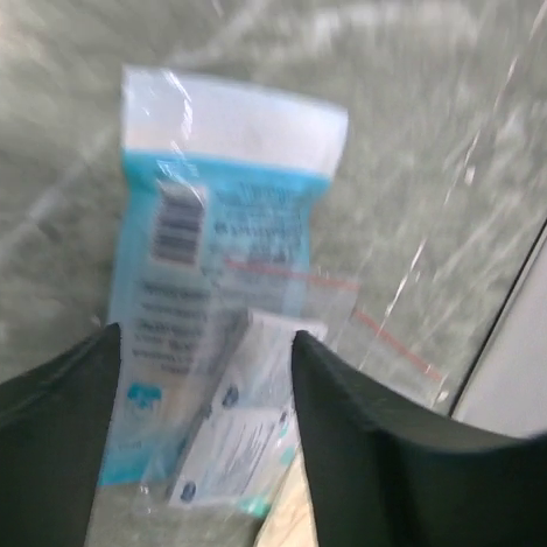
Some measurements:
[request] If we only count the gripper's forward direction, how far is the blue packet @ (202, 233) from the fingertips, in cm? Leave out the unit.
[reply] 4.2
[request] The blue packet @ (202, 233), left or right of the fingertips, and how much, in cm?
[reply] 0.3 to the left
